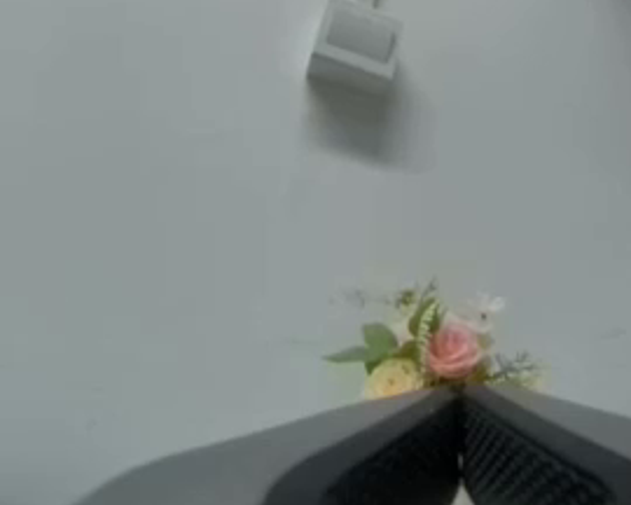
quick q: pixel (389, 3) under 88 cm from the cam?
Yes.

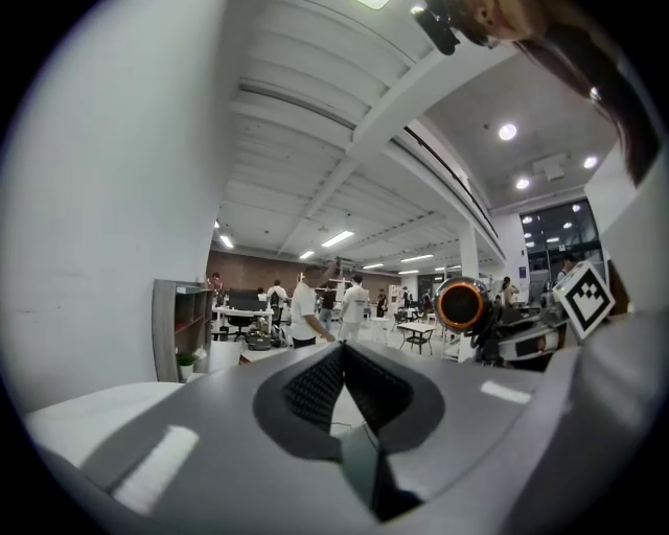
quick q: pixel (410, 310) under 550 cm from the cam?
Yes.

